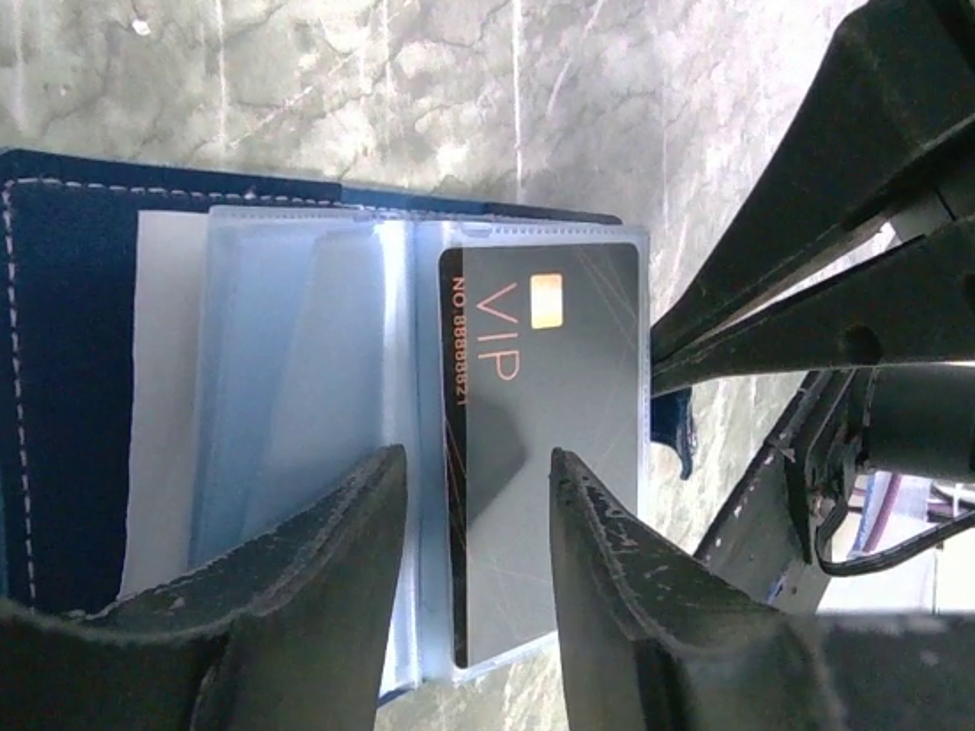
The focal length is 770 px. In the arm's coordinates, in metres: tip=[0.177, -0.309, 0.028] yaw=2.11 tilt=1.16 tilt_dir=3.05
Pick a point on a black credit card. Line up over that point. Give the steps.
Black credit card: pixel (544, 385)
Where the gripper would land: (469, 460)
Error right in the image ≈ 0.019 m
Error up in the image ≈ 0.014 m
Image right, in the arm's axes = (cos(yaw), sin(yaw)) = (cos(2.11), sin(2.11)) = (-0.513, 0.858)
Image up, in the arm's axes = (-sin(yaw), cos(yaw)) = (-0.858, -0.513)
Move = error right · image right + error up · image up = 0.019 · (-0.513, 0.858) + 0.014 · (-0.858, -0.513) = (-0.022, 0.009) m
Target = tip + move = (0.177, -0.309) + (-0.022, 0.009) = (0.155, -0.300) m
Distance to move = √((-0.022)² + 0.009²) = 0.024 m
Lined up already (within 0.02 m)? 0.024 ≥ 0.02, so no
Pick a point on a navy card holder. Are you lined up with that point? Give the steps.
Navy card holder: pixel (50, 385)
Where the gripper would land: (469, 460)
Error right in the image ≈ -0.070 m
Error up in the image ≈ 0.017 m
Image right, in the arm's axes = (cos(yaw), sin(yaw)) = (cos(2.11), sin(2.11)) = (-0.513, 0.858)
Image up, in the arm's axes = (-sin(yaw), cos(yaw)) = (-0.858, -0.513)
Move = error right · image right + error up · image up = -0.070 · (-0.513, 0.858) + 0.017 · (-0.858, -0.513) = (0.021, -0.069) m
Target = tip + move = (0.177, -0.309) + (0.021, -0.069) = (0.198, -0.378) m
Distance to move = √(0.021² + (-0.069)²) = 0.072 m
Lined up (within 0.02 m)? 0.072 ≥ 0.02, so no
